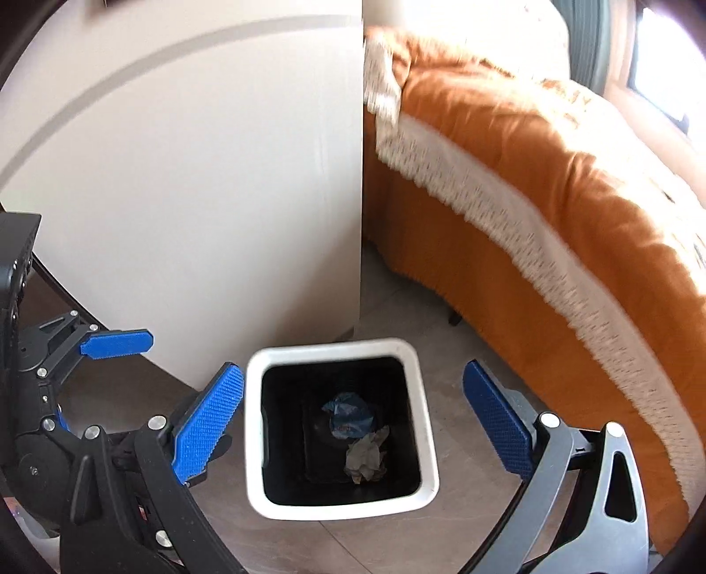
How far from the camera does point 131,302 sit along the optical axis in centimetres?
19.5

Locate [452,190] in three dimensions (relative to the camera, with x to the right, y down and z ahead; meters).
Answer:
(0.145, -0.142, 0.355)

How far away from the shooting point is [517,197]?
284 millimetres

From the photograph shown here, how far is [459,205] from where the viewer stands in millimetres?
359

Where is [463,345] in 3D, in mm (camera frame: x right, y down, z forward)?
(281, 140, 629)

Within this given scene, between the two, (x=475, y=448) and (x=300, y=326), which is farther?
(x=475, y=448)

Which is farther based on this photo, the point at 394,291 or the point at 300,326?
the point at 394,291

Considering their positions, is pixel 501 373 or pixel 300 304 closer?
pixel 300 304

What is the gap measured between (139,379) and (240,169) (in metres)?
0.706

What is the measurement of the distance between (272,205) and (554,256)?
1.114 feet

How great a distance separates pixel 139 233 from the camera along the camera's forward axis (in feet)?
0.546

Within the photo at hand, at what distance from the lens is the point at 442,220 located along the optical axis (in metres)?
0.416

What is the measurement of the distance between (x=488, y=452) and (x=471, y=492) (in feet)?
0.328

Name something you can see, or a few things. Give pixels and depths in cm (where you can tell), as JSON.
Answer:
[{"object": "white bin", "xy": [342, 504]}, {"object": "cream wall", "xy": [199, 177], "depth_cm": 17.5}, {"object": "tiled floor", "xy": [388, 548]}, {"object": "blue wrapper", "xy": [347, 413], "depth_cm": 44.1}, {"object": "orange cover", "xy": [552, 186], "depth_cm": 24.4}, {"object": "white paper towel", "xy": [366, 455], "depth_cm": 41.8}]

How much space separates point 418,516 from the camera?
1.327 feet

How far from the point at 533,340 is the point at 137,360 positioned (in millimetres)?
956

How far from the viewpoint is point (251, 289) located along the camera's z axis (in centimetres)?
30.0

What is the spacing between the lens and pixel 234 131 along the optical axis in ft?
0.552
